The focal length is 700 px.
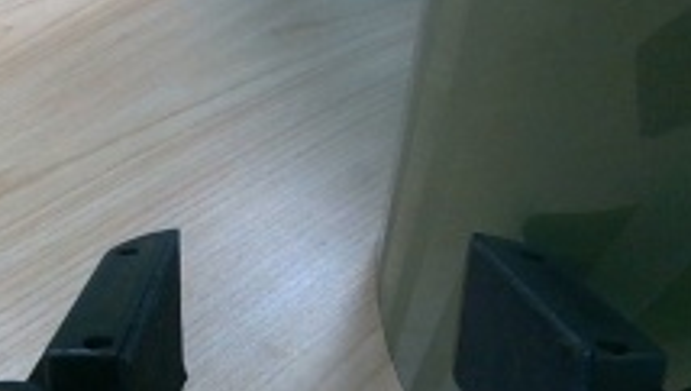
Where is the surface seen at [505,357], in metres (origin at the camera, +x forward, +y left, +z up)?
(0.094, -0.021, -0.021)

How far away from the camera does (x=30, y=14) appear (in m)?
0.232

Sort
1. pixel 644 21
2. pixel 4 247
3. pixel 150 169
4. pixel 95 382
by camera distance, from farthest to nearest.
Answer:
pixel 150 169
pixel 4 247
pixel 644 21
pixel 95 382

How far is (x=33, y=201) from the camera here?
0.607 feet

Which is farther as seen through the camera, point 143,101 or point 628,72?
point 143,101

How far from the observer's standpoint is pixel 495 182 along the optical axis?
4.11 inches

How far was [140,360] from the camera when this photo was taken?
0.256ft

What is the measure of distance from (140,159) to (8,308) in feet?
0.190

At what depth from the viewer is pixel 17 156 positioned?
0.635 ft

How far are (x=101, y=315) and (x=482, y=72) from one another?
0.195 ft

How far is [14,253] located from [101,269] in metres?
0.097

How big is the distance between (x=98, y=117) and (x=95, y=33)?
0.127 ft

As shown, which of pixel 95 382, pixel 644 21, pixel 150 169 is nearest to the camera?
pixel 95 382

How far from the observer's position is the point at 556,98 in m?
0.110

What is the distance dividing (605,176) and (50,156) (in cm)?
15.6

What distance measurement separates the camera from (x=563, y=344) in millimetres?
79

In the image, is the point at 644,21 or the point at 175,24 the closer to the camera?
the point at 644,21

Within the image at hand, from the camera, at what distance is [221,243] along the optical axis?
0.611 ft

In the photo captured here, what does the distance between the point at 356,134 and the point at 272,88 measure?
0.031m

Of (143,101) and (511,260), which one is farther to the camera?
(143,101)

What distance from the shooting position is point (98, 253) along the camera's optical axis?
7.01 inches

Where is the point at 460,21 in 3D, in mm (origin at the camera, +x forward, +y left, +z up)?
(122, -18, 28)

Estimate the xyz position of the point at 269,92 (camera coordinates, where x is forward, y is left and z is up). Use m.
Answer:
(0.225, 0.025, 0.032)
